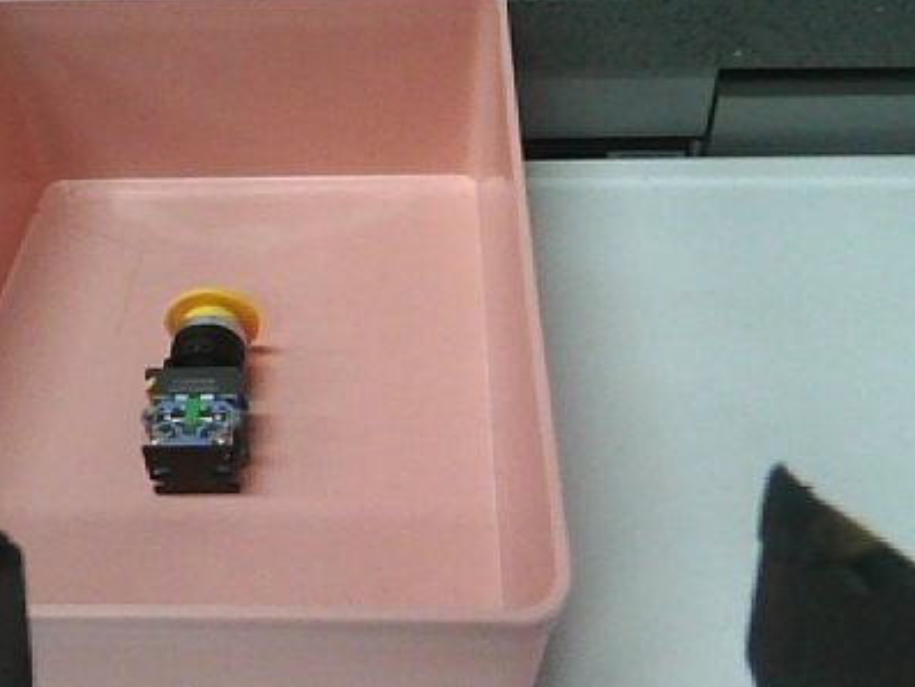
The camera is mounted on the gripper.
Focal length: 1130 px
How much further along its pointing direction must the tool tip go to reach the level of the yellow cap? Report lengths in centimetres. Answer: 32.8
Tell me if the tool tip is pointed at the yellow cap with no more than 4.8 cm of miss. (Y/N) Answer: N
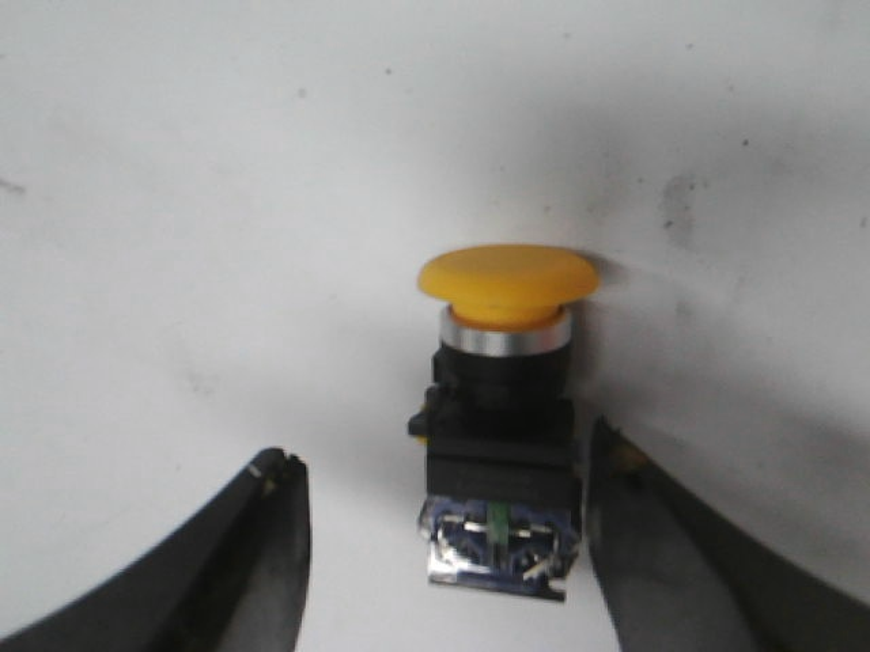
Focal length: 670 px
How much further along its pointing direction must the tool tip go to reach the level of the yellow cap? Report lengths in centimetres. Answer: 3.0
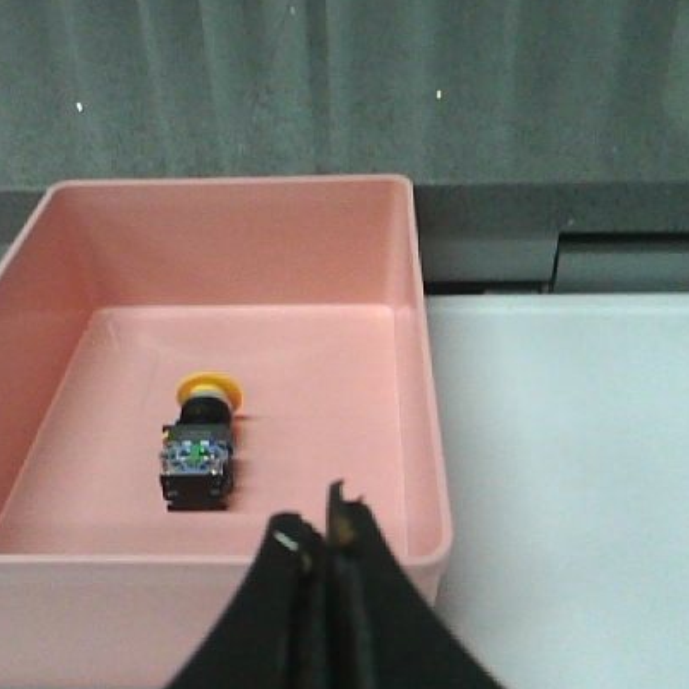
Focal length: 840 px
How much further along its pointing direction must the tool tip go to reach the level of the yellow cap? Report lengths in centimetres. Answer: 35.5
